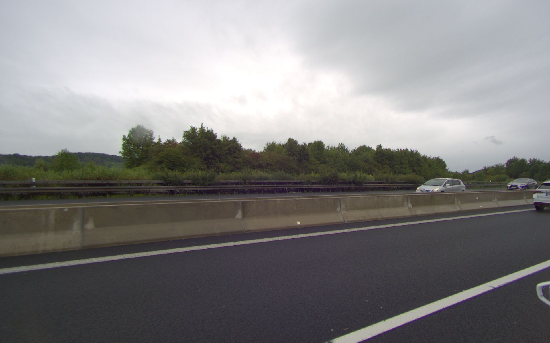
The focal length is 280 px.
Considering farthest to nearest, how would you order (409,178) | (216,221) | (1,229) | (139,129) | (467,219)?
(139,129), (409,178), (467,219), (216,221), (1,229)

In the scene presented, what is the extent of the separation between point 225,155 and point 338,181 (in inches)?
1035

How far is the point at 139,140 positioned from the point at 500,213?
5191 centimetres

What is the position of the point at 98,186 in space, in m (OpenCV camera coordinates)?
(-11.95, 0.82, 18.94)

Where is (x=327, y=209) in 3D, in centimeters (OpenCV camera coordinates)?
(162, 109, 900)

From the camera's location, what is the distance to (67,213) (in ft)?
18.4

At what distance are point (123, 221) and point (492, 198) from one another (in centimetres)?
1679

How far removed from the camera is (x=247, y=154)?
53.4 metres

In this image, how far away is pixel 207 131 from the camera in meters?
49.0

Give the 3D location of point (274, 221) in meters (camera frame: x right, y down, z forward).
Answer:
(-0.06, 1.27, 7.84)

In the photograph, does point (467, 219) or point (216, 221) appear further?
point (467, 219)

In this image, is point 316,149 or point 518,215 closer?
point 518,215

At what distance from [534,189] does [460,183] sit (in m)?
10.1

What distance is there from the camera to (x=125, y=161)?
49869 millimetres

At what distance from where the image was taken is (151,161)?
143 ft

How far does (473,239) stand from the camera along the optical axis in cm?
672

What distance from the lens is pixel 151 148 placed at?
4860 centimetres

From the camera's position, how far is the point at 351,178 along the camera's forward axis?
30.7 m

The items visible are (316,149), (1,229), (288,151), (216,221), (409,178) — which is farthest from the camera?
(316,149)

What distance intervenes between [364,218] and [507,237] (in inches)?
148

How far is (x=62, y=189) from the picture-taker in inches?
706

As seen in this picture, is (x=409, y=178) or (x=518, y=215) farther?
(x=409, y=178)

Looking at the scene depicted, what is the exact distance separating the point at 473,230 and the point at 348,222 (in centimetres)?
338
